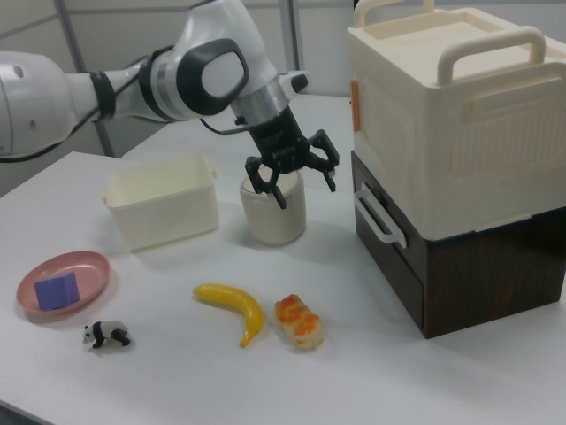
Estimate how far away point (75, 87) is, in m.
0.679
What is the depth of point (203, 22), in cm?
71.1
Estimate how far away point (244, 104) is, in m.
0.779
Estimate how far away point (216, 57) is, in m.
0.692
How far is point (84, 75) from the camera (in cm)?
70.4
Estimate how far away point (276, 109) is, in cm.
78.9
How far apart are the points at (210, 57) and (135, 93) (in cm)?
13.4
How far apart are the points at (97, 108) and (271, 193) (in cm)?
31.5
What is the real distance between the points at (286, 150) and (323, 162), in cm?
6.7
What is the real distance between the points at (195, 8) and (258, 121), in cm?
18.2
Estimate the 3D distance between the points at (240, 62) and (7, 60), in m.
0.288
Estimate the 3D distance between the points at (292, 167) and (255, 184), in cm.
7.0
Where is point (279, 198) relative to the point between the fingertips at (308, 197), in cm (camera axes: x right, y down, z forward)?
-4.8, 0.3, -0.5
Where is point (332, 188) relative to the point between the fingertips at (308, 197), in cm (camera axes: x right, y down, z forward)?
3.9, -1.4, -2.7
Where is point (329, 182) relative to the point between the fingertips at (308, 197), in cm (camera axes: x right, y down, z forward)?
3.3, -2.2, -3.2
